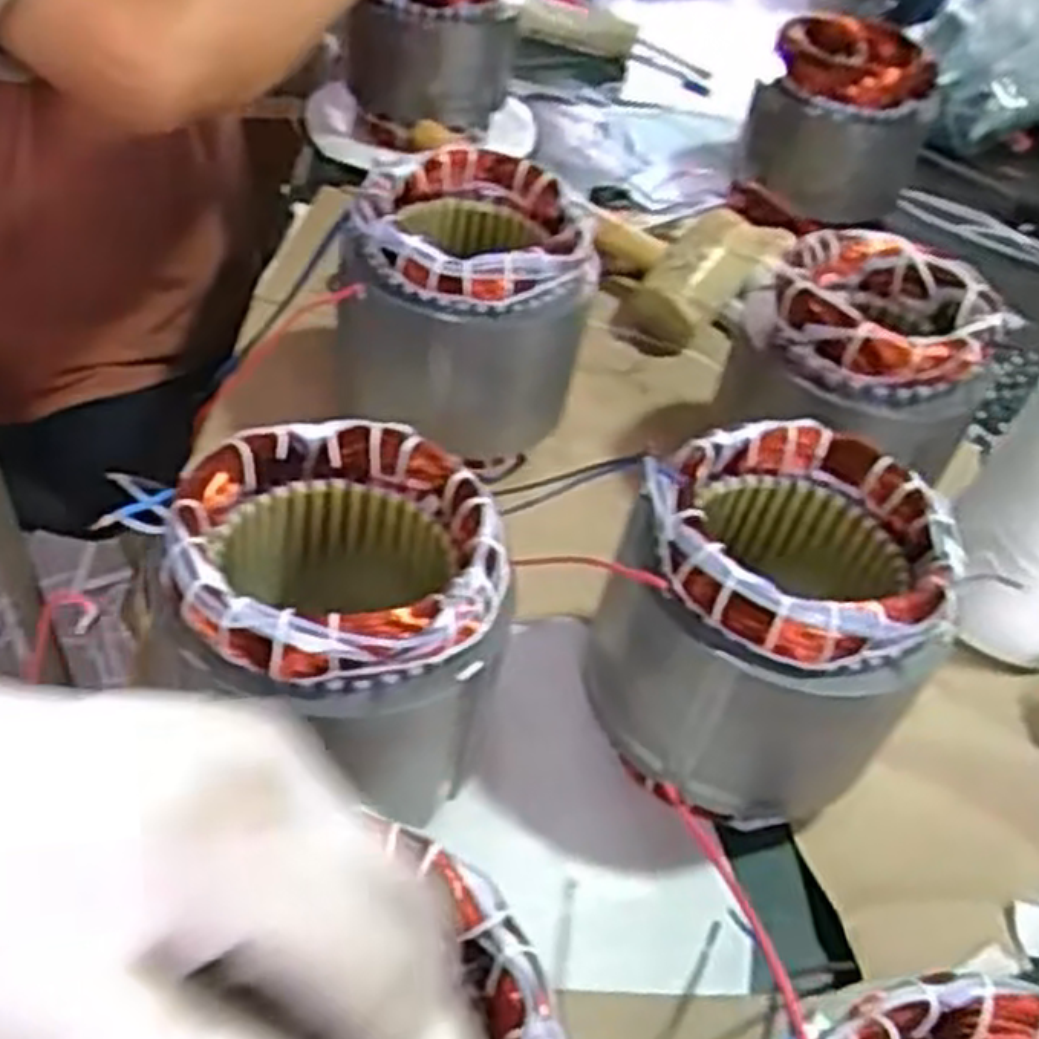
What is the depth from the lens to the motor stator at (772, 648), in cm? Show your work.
Edges: (772, 421), (772, 828)
True span parallel to the image plane ≈ 19.9 cm
Span in pixels = 828 - 421 = 407 px
Focal length ≈ 1160 px
Depth = focal length × true span / span in pixels = 1160 × 19.9 / 407 = 56.7 cm
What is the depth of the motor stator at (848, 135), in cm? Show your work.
Edges: (835, 12), (835, 227)
True span parallel to the image plane ≈ 19.7 cm
Span in pixels = 227 - 12 = 215 px
Depth = focal length × true span / span in pixels = 1160 × 19.7 / 215 = 106.3 cm
